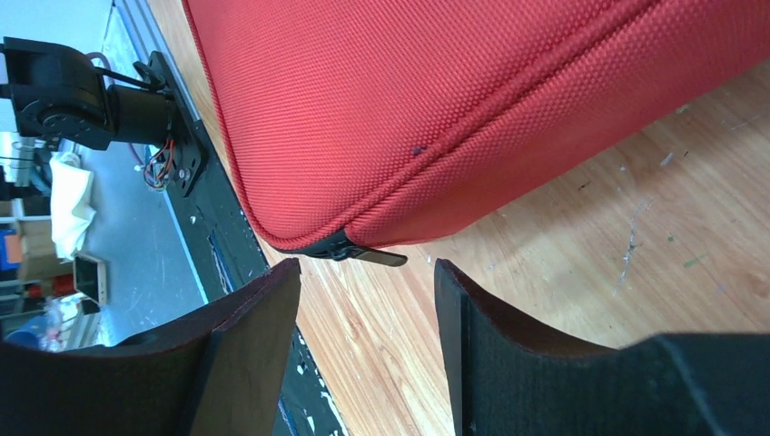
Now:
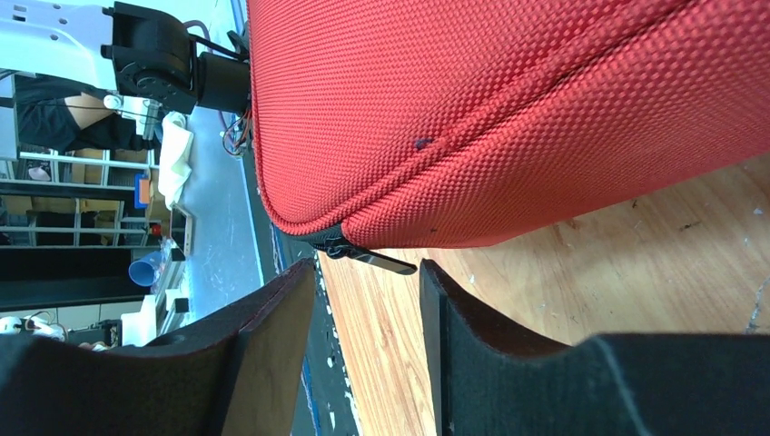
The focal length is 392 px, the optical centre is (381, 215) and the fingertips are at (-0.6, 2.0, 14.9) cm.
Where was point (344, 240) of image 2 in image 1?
[349, 243]
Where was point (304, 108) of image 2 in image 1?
[289, 128]
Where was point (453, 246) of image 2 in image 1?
[432, 237]
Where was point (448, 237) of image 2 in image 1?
[430, 229]
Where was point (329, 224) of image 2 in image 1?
[331, 232]
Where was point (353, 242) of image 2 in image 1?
[357, 242]
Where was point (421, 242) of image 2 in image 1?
[410, 237]
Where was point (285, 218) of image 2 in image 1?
[278, 234]
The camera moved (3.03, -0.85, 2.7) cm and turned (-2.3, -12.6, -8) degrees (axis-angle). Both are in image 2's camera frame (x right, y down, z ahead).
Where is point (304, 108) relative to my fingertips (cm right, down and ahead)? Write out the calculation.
Same point in image 1: (289, 128)
Lens distortion: small
With the camera's turn undone = (289, 128) rotated by (2.3, 12.6, 8) degrees = (390, 108)
Parallax in x = 390 − 304 = 86 px
Pixels from centre = 390 − 381 = 9 px
Depth = (focal length × move right − pixels from centre × move ahead) / parallax = (392 × 3.03 − 9 × 2.7) / 86 = (1187.76 − 24.3) / 86 = 1163.46 / 86 = 13.5 cm
Right of the camera = (x − centre x) × depth / focal length = (304 − 381) × 13.5 / 392 = -2.7 cm
Down from the camera = (y − centre y) × depth / focal length = (108 − 215) × 13.5 / 392 = -3.7 cm
Offset = (right, down, depth) − fingertips = (-2.7, -3.7, 13.5) − (-0.6, 2.0, 14.9) = (-2.1, -5.7, -1.4) cm
If I closed now, would that point be between the fingertips? no
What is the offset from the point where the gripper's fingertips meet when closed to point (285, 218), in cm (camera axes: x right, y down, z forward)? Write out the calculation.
Same point in image 1: (278, 234)
Lens distortion: small
With the camera's turn undone = (278, 234) rotated by (2.3, 12.6, 8) degrees = (366, 210)
Parallax in x = 366 − 285 = 81 px
Pixels from centre = 366 − 381 = -15 px
Depth = (focal length × move right − pixels from centre × move ahead) / parallax = (392 × 3.03 − (-15) × 2.7) / 81 = (1187.76 − (-40.5)) / 81 = 1228.26 / 81 = 15.2 cm
Right of the camera = (x − centre x) × depth / focal length = (285 − 381) × 15.2 / 392 = -3.7 cm
Down from the camera = (y − centre y) × depth / focal length = (218 − 215) × 15.2 / 392 = 0.1 cm
Offset = (right, down, depth) − fingertips = (-3.7, 0.1, 15.2) − (-0.6, 2.0, 14.9) = (-3.1, -1.9, 0.3) cm
If I closed now, would that point be between the fingertips? no
